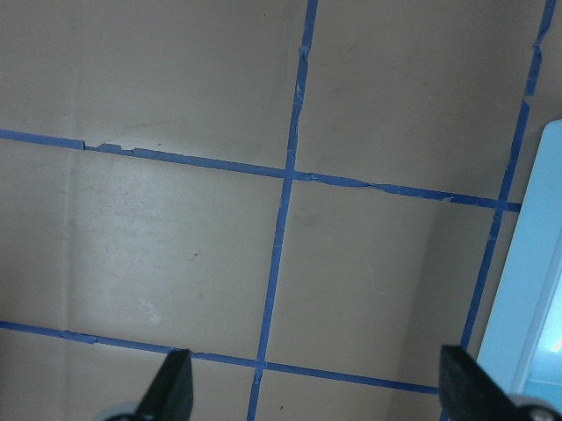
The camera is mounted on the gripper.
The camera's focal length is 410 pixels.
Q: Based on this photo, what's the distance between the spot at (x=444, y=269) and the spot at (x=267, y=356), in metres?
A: 0.24 m
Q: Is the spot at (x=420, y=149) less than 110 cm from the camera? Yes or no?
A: yes
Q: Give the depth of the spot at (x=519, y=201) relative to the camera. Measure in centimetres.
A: 45 cm
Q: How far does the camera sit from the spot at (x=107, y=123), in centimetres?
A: 45 cm
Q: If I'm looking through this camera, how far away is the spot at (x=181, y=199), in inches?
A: 18 in
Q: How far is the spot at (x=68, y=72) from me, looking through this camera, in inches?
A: 17 in
